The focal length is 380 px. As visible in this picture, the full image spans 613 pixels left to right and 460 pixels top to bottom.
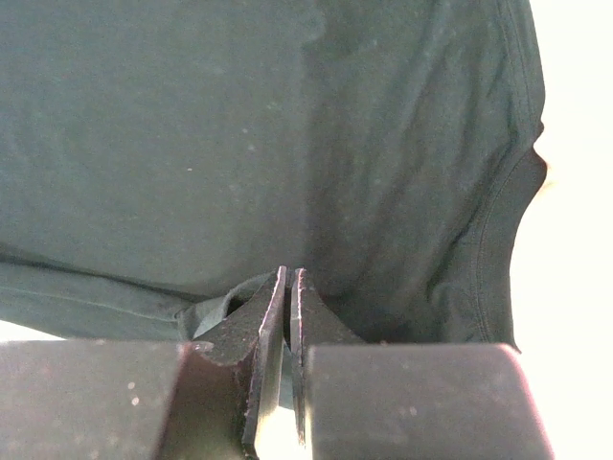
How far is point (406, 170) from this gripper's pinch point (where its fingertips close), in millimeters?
163

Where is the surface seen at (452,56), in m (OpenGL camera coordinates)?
(0.099, 0.121, -0.251)

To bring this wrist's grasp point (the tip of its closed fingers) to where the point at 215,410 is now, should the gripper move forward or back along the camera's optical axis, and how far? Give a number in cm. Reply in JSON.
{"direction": "back", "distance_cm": 10.9}

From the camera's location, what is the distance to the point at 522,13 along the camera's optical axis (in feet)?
0.767

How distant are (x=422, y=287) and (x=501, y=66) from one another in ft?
0.531

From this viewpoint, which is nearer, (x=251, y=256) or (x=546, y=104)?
(x=546, y=104)

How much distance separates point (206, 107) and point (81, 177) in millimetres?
164

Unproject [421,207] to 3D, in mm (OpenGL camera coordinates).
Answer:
(85, 21, -278)

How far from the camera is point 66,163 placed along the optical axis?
0.382 metres

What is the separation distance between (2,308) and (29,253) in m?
0.100

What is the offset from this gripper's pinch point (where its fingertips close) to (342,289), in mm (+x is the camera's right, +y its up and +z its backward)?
(36, -28, -162)

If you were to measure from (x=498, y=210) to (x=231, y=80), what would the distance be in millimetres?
229

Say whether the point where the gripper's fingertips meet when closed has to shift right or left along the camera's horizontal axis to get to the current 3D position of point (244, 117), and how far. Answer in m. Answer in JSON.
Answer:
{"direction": "left", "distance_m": 0.045}

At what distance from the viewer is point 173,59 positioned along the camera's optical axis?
1.049ft

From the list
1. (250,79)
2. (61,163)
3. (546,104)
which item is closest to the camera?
(546,104)

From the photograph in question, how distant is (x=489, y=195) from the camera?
0.261 meters

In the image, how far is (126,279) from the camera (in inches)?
15.28

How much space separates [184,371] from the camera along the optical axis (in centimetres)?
3.2

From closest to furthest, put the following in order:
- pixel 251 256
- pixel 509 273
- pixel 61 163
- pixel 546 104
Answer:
1. pixel 546 104
2. pixel 509 273
3. pixel 251 256
4. pixel 61 163

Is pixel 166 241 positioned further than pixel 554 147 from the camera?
Yes

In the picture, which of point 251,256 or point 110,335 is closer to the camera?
point 251,256

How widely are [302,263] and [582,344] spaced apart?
213 mm

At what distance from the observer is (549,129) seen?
234mm

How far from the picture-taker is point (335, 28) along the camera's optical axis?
10.71 inches

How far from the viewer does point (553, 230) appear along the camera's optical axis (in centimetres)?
24.9

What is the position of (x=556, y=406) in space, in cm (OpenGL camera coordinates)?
(18.5, -12.7, -27.5)

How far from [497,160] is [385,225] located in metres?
0.089
